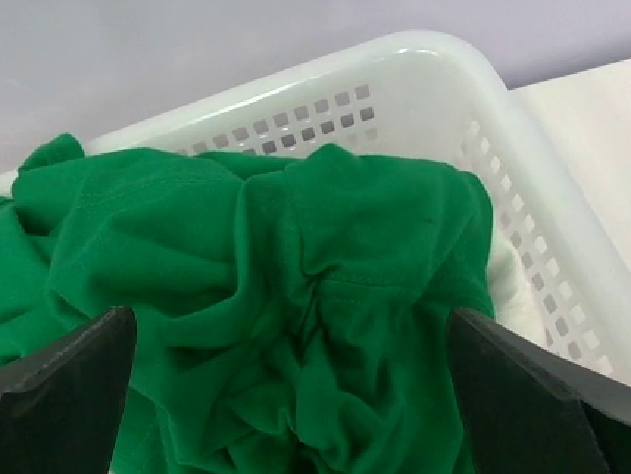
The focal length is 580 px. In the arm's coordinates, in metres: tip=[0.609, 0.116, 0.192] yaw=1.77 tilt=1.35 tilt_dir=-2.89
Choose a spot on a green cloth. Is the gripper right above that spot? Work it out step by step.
Green cloth: at (291, 433)
Going straight down, the gripper lands at: (309, 355)
Error right in the image ≈ -0.010 m
Error up in the image ≈ -0.019 m
Image right, in the arm's axes = (cos(yaw), sin(yaw)) = (cos(1.77), sin(1.77)) = (-0.198, 0.980)
Image up, in the arm's axes = (-sin(yaw), cos(yaw)) = (-0.980, -0.198)
Move = error right × image right + error up × image up = -0.010 × (-0.198, 0.980) + (-0.019) × (-0.980, -0.198) = (0.021, -0.006) m
New position = tip + move = (0.609, 0.116) + (0.021, -0.006) = (0.630, 0.110) m
Length of the move = √(0.021² + (-0.006)²) = 0.022 m
Lined up (within 0.02 m)? 0.022 ≥ 0.02, so no
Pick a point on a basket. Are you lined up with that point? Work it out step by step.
Basket: at (415, 94)
Going straight down, the gripper lands at: (309, 355)
Error right in the image ≈ 0.044 m
Error up in the image ≈ 0.143 m
Image right, in the arm's axes = (cos(yaw), sin(yaw)) = (cos(1.77), sin(1.77)) = (-0.198, 0.980)
Image up, in the arm's axes = (-sin(yaw), cos(yaw)) = (-0.980, -0.198)
Move = error right × image right + error up × image up = 0.044 × (-0.198, 0.980) + 0.143 × (-0.980, -0.198) = (-0.149, 0.015) m
New position = tip + move = (0.609, 0.116) + (-0.149, 0.015) = (0.460, 0.131) m
Length of the move = √((-0.149)² + 0.015²) = 0.150 m
Lined up (within 0.02 m)? 0.150 ≥ 0.02, so no
